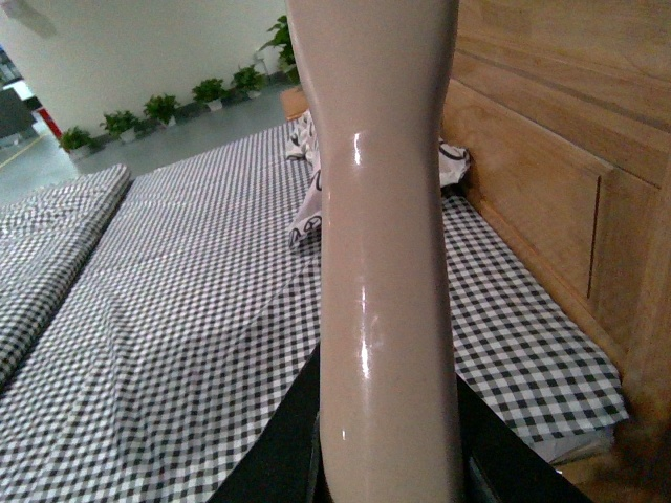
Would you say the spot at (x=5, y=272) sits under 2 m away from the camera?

yes

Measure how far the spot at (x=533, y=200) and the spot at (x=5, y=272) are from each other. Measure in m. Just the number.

1.259

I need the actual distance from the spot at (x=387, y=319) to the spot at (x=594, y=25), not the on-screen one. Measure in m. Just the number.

0.435

